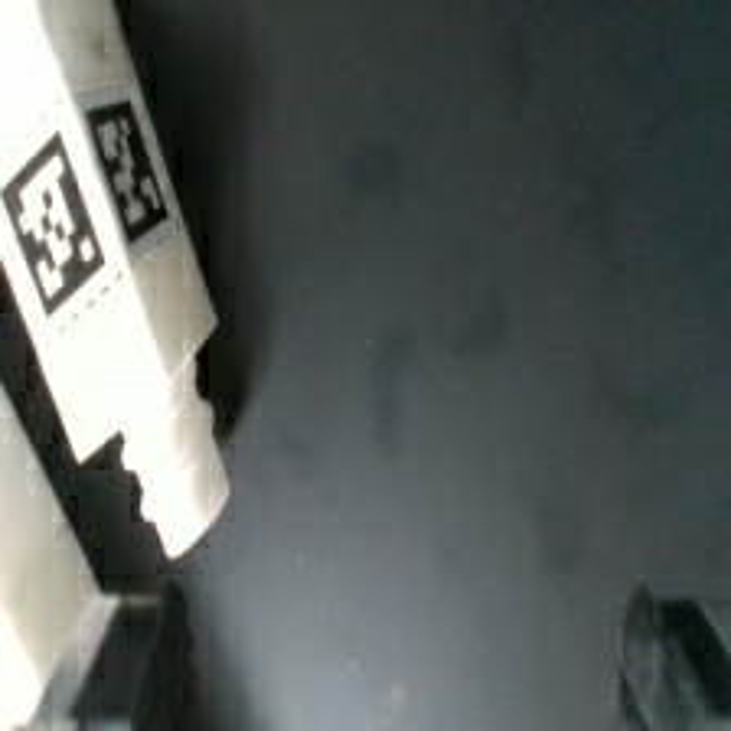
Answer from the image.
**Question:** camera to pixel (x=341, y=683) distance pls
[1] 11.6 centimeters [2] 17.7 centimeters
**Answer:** 2

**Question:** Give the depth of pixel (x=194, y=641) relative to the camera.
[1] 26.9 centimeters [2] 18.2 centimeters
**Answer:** 2

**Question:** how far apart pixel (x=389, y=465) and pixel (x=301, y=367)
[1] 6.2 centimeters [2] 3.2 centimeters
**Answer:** 2

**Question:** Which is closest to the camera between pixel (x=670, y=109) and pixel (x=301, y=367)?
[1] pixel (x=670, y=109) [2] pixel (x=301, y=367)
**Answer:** 1

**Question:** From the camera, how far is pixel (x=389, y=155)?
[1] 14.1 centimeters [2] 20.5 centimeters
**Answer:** 1

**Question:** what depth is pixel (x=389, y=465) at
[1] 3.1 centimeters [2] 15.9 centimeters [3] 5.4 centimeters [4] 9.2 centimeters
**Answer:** 2

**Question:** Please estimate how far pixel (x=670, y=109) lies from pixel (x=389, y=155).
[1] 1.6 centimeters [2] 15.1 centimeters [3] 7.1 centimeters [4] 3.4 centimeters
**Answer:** 3

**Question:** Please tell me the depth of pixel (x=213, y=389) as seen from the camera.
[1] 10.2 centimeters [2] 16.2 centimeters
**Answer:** 2

